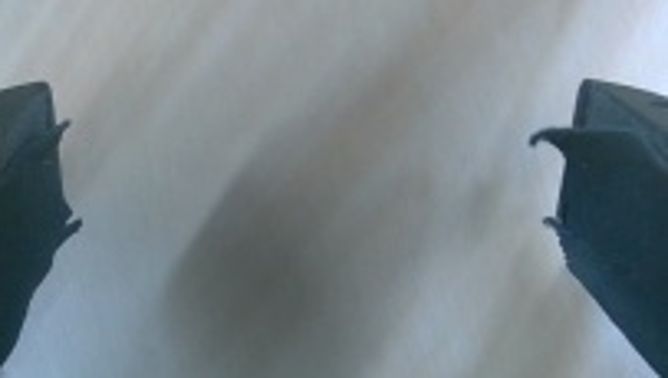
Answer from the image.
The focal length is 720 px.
Operator: 220 mm — is the point at (570, 185) closer than that to the camera?
Robot: Yes
Operator: how far is it the point at (564, 274) to the point at (176, 162)
Use a full sentence.
Robot: Between the point at (564, 274) and the point at (176, 162), the distance is 67 mm.
Operator: So how far away from us is the point at (564, 274) in this picture? Use a full sentence.
Robot: From where the picture was taken, the point at (564, 274) is about 118 mm away.
Operator: In this image, is the point at (215, 198) over 260 mm away from the camera?
Robot: No
Operator: i need the depth for the point at (528, 221)
Use a full sentence.
Robot: The z-distance from the camera to the point at (528, 221) is 120 mm.
Operator: What's the range from the camera to the point at (176, 162)? Use a full sentence.
Robot: From the viewpoint of this photo, the point at (176, 162) is 126 mm away.
Operator: Tell me how far into the scene the point at (255, 73) sits, measured from the camera. Use a full sentence.
Robot: The distance from the camera to the point at (255, 73) is 129 mm.
Operator: Compute the depth of the point at (182, 11) in camera coordinates. Use a full sentence.
Robot: The depth at the point at (182, 11) is 133 mm.
